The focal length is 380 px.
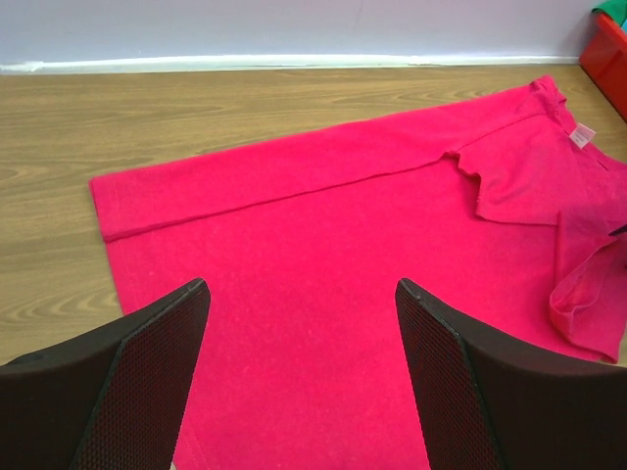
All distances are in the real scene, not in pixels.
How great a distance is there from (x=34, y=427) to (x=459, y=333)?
0.08 m

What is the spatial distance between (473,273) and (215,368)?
283 millimetres

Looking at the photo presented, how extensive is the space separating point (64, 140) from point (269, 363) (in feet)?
1.12

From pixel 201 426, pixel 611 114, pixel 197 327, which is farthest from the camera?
pixel 611 114

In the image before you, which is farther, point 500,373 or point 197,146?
point 197,146

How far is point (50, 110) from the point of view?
17.70 inches

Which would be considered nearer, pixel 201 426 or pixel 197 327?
pixel 197 327

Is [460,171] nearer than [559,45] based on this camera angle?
Yes

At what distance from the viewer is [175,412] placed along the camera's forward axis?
0.382ft

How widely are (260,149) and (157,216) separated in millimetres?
142

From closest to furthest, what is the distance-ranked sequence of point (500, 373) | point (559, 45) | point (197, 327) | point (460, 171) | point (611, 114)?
point (500, 373), point (197, 327), point (460, 171), point (611, 114), point (559, 45)

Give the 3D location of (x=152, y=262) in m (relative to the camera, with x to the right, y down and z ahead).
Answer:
(-0.159, 0.023, 0.372)

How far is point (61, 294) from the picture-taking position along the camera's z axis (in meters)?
0.35

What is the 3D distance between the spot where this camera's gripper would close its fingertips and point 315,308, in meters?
0.23

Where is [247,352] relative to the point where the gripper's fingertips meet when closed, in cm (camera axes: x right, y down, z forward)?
(-5.5, 8.2, 19.5)

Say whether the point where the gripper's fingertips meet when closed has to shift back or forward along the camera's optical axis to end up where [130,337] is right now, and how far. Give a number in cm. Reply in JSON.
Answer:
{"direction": "back", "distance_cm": 5.9}

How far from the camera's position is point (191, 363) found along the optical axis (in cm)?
13.1

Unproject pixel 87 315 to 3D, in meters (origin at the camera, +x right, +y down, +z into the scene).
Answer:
(-0.205, 0.068, 0.342)

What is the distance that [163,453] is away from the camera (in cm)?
10.8

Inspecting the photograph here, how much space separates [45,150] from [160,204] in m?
0.15

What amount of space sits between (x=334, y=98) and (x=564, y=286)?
366 millimetres

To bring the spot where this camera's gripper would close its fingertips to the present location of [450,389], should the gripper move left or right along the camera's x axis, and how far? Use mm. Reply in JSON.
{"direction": "right", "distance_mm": 39}

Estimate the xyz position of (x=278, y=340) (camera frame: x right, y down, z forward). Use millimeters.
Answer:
(-34, 93, 353)

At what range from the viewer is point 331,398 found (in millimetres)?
336

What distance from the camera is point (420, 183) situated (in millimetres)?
467

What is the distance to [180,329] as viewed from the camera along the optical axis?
0.12m

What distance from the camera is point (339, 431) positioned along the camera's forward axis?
0.32 meters
